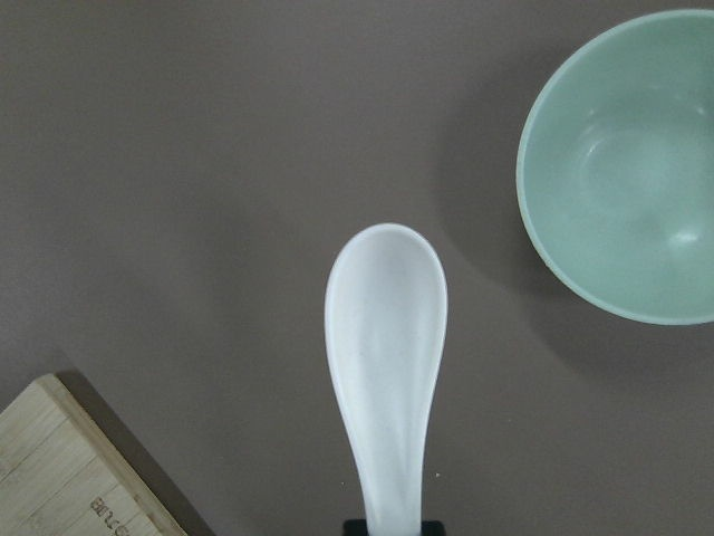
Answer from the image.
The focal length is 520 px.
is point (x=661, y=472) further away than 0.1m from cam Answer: Yes
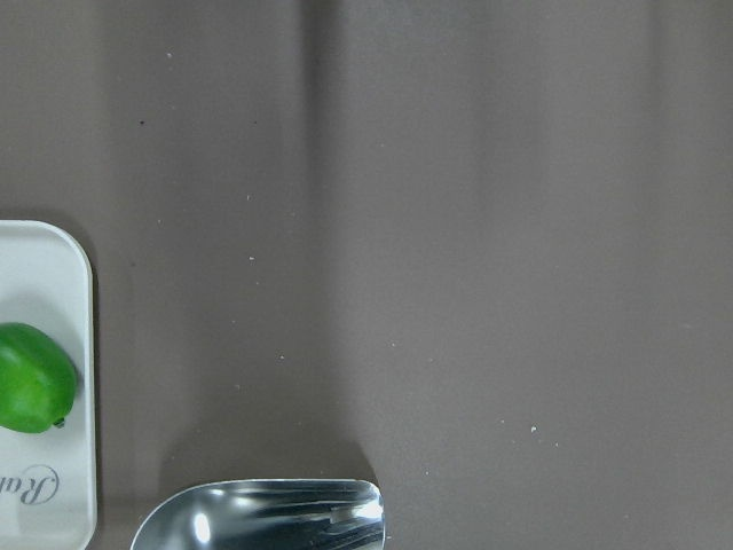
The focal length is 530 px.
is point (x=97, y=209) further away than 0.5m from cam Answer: No
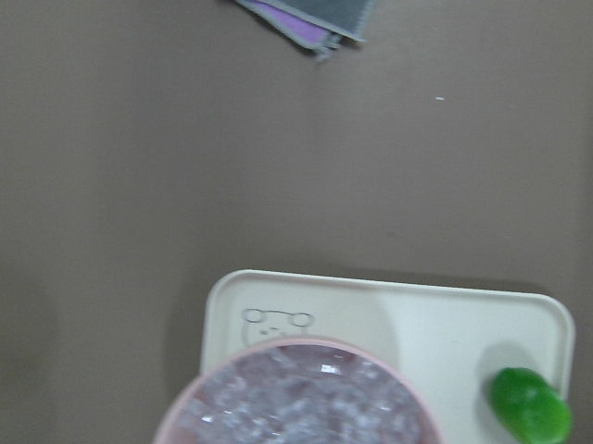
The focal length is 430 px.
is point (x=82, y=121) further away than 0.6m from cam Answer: No
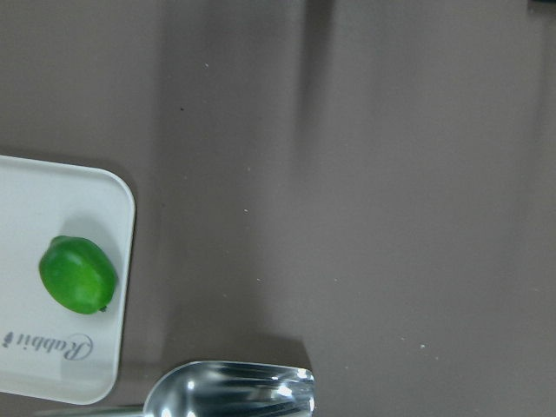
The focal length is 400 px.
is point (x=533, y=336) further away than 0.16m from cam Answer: Yes
